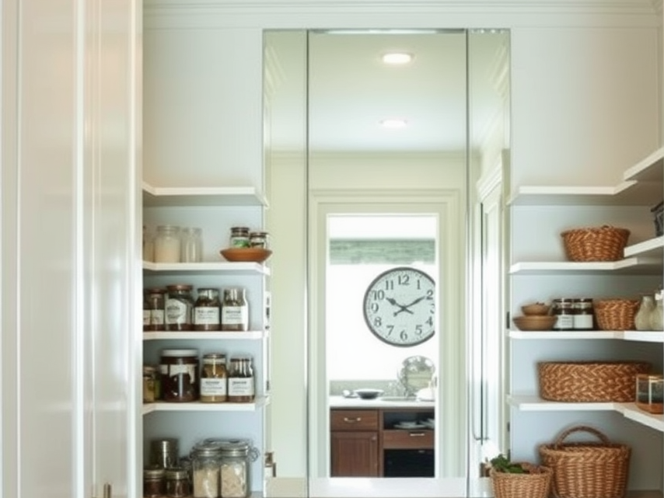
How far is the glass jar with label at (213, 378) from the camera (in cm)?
306.6
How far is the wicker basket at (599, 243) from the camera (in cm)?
306.8
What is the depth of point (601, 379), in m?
3.057
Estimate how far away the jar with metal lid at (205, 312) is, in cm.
307.2
